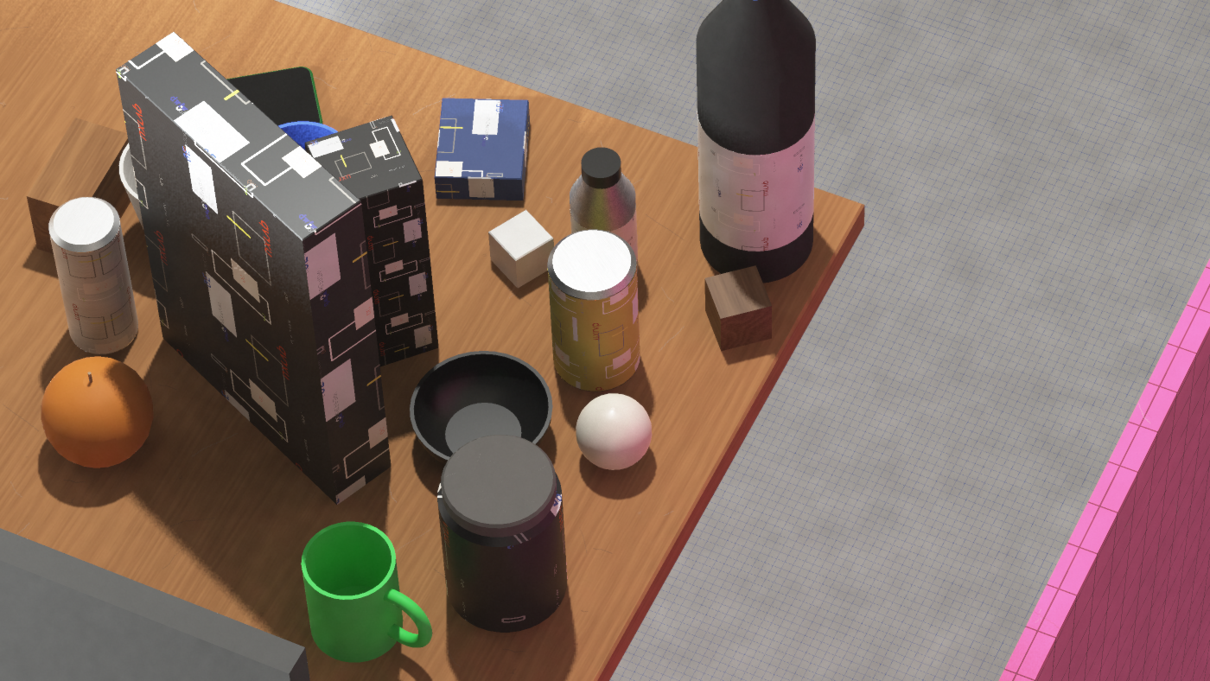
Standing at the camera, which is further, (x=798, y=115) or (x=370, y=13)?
(x=370, y=13)

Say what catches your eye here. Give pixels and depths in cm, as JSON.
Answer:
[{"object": "jar", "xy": [502, 533], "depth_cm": 320.7}, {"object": "box", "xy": [482, 149], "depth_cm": 354.9}]

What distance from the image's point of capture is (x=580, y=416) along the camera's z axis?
3.373m

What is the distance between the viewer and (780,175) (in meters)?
3.397

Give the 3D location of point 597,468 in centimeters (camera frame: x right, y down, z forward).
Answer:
(-0.5, 9.6, 339.4)

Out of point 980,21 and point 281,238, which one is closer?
point 281,238

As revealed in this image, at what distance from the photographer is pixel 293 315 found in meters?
3.225

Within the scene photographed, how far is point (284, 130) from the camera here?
3458mm

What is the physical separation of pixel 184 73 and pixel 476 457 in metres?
0.343

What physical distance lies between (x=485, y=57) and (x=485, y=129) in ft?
4.140

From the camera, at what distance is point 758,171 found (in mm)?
3388

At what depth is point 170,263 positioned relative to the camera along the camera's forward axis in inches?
132.61

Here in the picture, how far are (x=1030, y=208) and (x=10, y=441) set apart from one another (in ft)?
5.060

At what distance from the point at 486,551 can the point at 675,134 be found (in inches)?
61.99

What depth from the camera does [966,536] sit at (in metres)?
4.426

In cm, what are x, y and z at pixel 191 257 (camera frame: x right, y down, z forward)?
(-30.3, -6.0, 332.6)

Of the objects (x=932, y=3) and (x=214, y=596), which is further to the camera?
(x=932, y=3)

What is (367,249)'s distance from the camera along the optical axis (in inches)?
131.59
